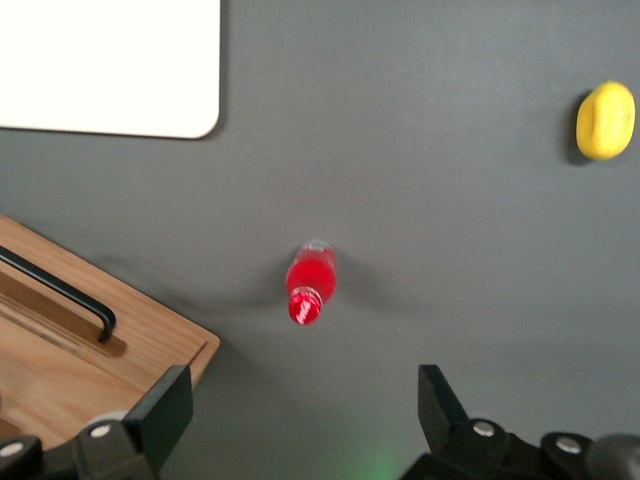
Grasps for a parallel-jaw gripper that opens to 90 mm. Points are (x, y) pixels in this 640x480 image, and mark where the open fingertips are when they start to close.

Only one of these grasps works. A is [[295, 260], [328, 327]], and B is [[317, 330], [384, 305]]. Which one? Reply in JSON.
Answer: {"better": "A", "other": "misses"}

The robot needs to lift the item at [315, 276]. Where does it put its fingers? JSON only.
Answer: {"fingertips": [[281, 283], [333, 308]]}

